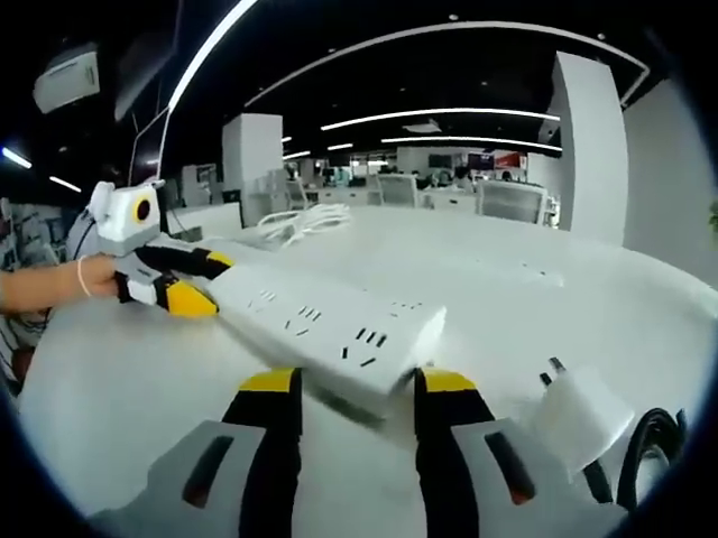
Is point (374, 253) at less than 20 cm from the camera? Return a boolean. false
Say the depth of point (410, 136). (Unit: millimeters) 4611 mm
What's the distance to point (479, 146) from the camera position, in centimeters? 412.2 cm
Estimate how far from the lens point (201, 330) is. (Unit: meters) 0.180 m
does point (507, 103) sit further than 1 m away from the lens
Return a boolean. true
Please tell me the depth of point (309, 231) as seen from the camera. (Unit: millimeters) 471 mm
